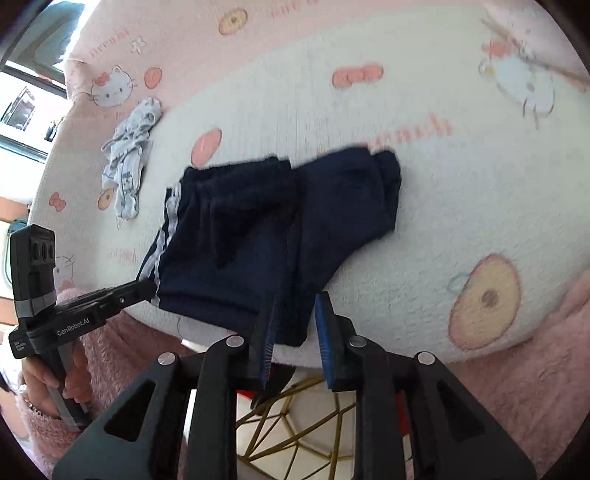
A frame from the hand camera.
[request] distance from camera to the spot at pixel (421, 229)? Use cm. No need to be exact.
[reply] 12
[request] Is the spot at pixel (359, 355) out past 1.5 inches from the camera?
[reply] yes
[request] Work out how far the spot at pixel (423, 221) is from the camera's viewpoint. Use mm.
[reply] 123
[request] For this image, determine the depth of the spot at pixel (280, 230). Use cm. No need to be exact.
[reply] 15
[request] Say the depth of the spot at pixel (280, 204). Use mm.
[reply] 151
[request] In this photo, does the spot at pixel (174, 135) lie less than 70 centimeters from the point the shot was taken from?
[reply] yes
